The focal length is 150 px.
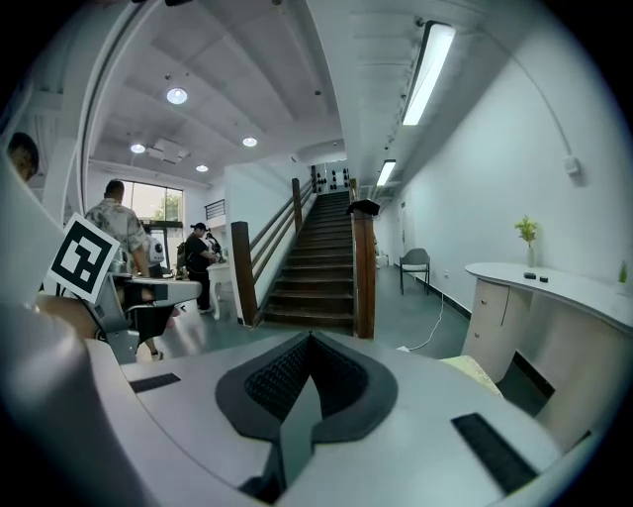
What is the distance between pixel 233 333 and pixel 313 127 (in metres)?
6.459

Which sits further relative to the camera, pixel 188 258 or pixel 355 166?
pixel 355 166

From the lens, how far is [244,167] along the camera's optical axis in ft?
5.969

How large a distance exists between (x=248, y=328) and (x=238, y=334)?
15.6 centimetres

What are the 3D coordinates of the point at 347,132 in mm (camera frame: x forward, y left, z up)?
(1595, -457, 1658)

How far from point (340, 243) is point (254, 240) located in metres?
1.545

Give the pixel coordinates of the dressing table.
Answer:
(554,288)

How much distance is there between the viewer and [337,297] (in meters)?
1.766

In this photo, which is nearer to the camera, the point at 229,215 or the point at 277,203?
the point at 229,215

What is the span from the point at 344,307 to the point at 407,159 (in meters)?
3.337

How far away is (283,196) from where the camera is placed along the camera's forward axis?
2993 mm

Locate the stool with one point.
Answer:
[478, 372]

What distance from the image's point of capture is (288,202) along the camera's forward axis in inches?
124.05

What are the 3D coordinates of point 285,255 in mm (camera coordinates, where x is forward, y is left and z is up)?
(2798, 522, 45)

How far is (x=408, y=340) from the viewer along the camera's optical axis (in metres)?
1.169

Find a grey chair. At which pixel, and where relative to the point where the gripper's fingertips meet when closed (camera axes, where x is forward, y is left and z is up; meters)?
[416, 262], offset (1.978, -1.652, -0.019)

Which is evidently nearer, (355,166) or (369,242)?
(369,242)

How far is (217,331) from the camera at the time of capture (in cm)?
158.5

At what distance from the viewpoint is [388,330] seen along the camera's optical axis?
1.402 metres

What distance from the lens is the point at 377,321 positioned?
161.4 cm
